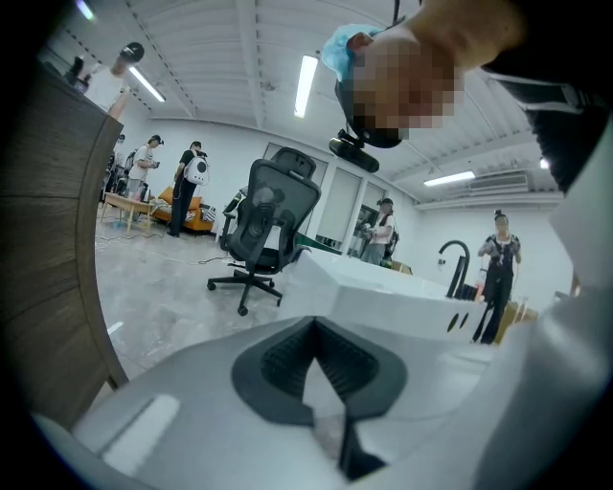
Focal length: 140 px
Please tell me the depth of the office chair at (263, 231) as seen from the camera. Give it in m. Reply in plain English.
Maybe 0.90 m.
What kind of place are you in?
A bright indoor workspace
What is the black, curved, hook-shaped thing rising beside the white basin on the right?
It is a tap.
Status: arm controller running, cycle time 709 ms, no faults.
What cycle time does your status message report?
709 ms
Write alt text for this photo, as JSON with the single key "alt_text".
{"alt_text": "Fisheye view past a gripper's dark jaws into a bright white room, with a mesh chair, a white basin with a black tap, and several people standing around."}
